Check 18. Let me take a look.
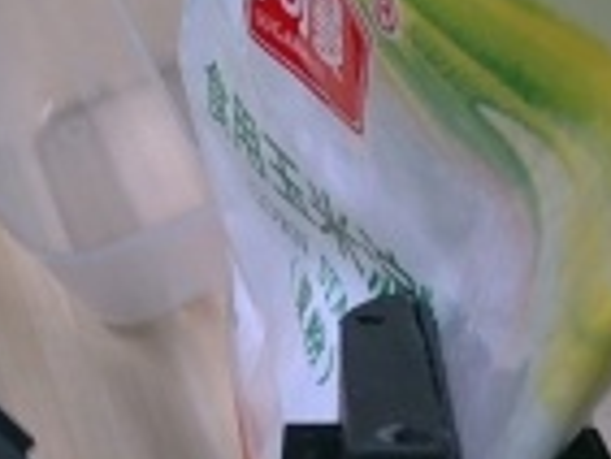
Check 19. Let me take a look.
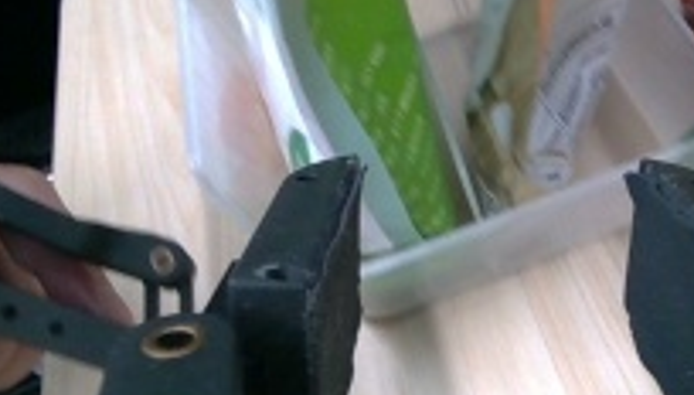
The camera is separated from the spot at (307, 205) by 8.8 centimeters.
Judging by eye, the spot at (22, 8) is 100.5 centimeters from the camera.
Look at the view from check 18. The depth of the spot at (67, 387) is 31.7 centimeters.
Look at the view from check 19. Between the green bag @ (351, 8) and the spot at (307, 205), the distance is 13.5 centimeters.
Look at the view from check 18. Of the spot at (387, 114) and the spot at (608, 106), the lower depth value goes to the spot at (608, 106).
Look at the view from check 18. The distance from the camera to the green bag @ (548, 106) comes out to 7.8 centimeters.
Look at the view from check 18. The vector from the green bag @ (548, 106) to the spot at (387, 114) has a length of 2.7 centimeters.
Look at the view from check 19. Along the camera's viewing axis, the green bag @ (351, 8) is 21.1 centimeters out.
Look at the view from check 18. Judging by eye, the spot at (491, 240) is 8.8 centimeters from the camera.
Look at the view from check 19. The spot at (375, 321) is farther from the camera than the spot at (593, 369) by 3.7 centimeters.
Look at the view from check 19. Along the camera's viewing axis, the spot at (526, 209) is 21.1 centimeters out.
